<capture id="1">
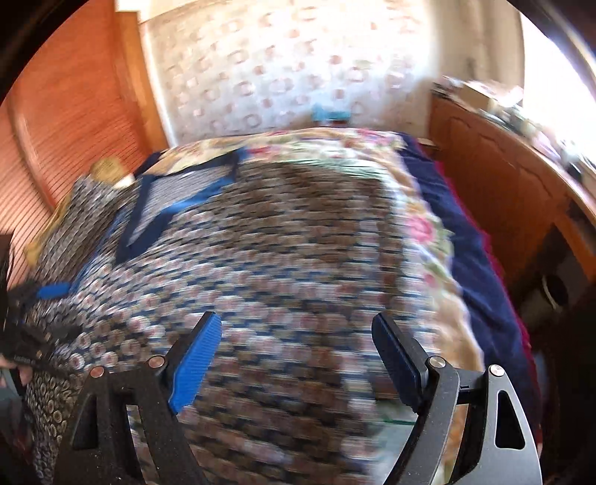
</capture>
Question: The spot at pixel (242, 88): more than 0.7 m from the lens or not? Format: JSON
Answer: {"value": true}

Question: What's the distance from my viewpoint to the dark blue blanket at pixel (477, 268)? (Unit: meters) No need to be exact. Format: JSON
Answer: {"value_m": 0.5}

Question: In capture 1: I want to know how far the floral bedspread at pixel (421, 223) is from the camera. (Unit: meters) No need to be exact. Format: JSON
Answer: {"value_m": 0.6}

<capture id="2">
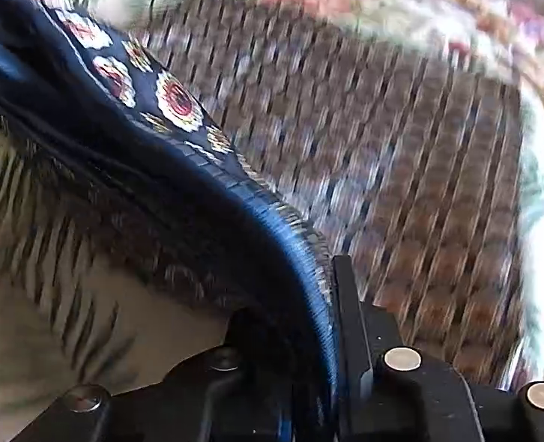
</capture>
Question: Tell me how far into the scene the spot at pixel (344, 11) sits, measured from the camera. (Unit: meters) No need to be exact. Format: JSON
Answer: {"value_m": 1.0}

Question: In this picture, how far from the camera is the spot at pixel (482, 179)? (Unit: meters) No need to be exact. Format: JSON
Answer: {"value_m": 0.2}

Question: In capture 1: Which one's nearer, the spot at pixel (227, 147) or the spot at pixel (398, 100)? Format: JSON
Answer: {"value": "spot at pixel (227, 147)"}

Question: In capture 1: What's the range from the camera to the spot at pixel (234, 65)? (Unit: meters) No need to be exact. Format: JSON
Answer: {"value_m": 1.3}

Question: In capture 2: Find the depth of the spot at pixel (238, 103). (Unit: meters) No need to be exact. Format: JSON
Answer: {"value_m": 0.3}

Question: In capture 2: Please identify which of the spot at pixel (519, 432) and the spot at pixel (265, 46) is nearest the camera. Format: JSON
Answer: {"value": "spot at pixel (519, 432)"}

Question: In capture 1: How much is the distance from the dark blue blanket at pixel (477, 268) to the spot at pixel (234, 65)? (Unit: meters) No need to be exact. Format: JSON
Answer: {"value_m": 2.0}

